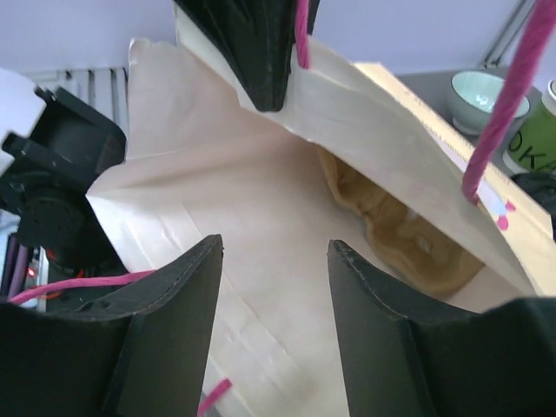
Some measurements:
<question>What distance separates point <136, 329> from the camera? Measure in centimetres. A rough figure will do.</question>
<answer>6cm or so.</answer>
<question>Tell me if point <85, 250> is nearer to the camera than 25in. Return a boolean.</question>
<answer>true</answer>
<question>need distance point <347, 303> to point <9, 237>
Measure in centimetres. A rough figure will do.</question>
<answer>Just about 35cm.</answer>
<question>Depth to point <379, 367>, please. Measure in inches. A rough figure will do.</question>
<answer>Roughly 3in.</answer>
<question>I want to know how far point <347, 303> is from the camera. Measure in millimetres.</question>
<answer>That's 105mm.</answer>
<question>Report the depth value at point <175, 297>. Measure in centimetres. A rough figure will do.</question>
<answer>It's about 8cm away.</answer>
